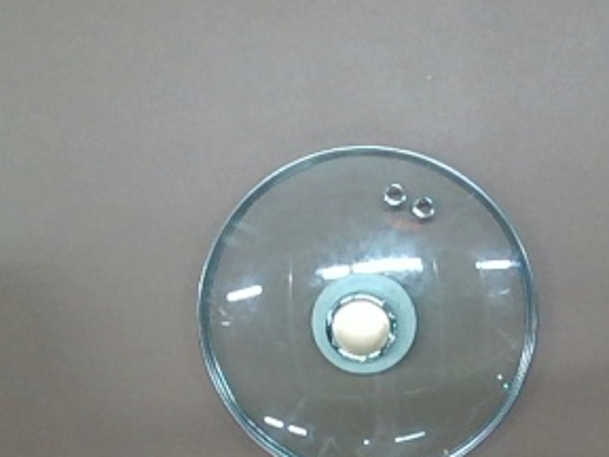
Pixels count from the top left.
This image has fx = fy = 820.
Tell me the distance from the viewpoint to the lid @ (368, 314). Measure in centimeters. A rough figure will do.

54 cm

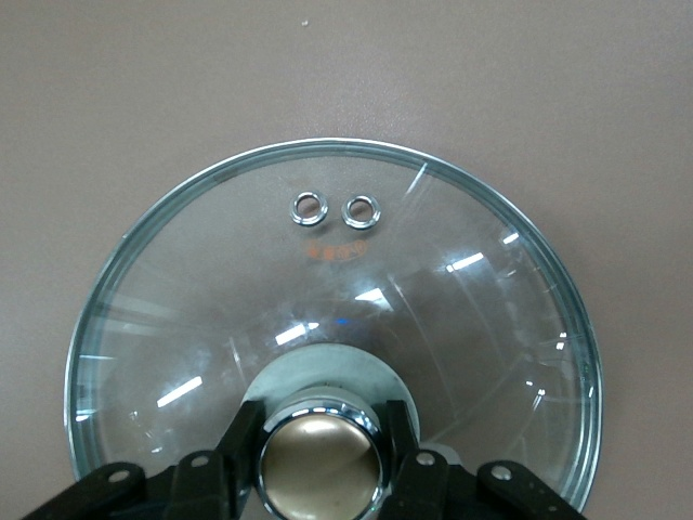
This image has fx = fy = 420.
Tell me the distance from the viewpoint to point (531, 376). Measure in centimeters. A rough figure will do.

19 cm

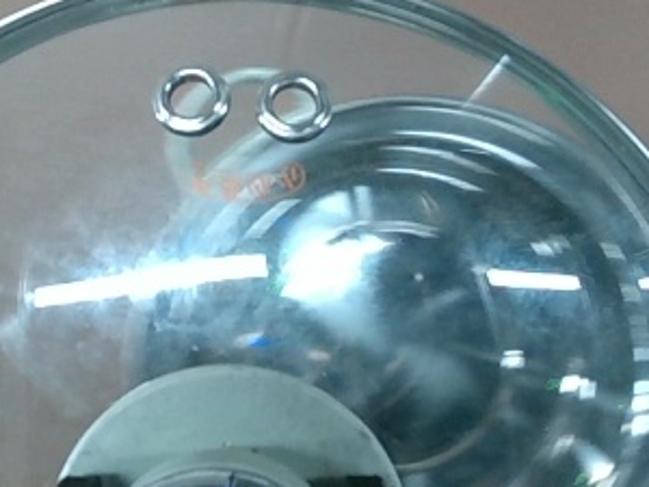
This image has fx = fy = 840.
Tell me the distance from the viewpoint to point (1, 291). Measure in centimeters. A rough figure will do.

17 cm

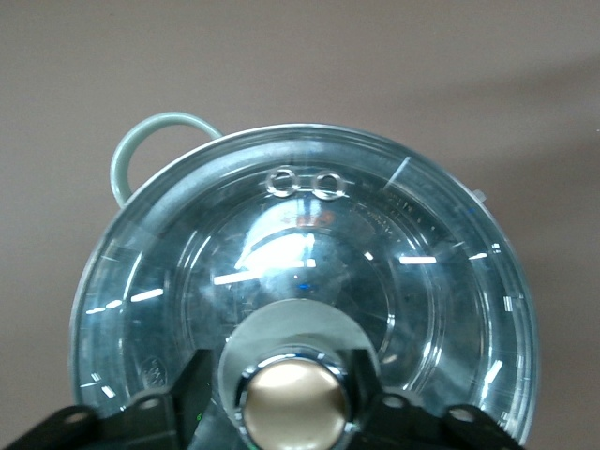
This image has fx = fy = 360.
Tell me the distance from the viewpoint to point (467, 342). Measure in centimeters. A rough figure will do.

19 cm

